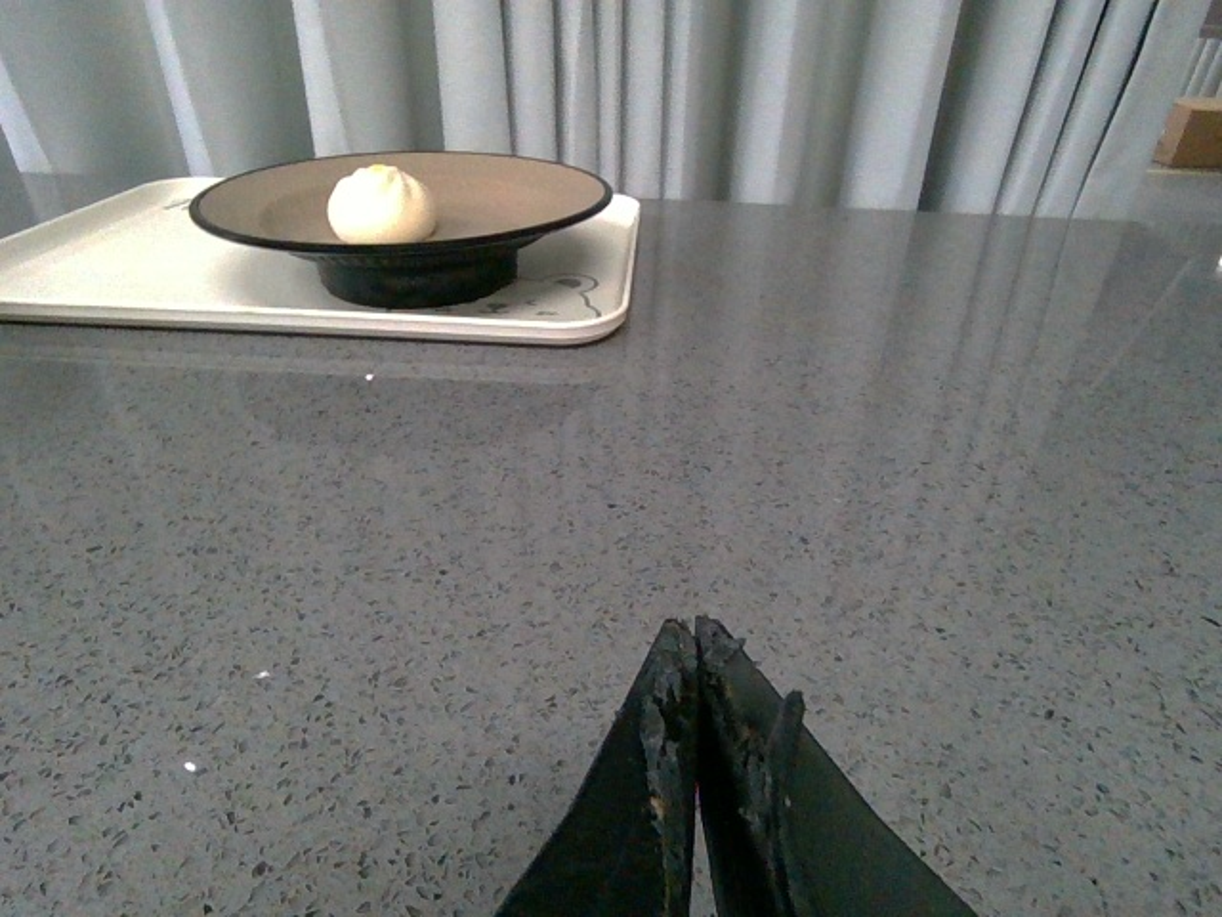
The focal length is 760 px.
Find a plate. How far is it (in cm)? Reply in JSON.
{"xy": [499, 201], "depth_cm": 48.0}
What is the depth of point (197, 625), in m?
0.209
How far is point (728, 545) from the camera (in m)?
0.244
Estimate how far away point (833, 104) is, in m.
0.624
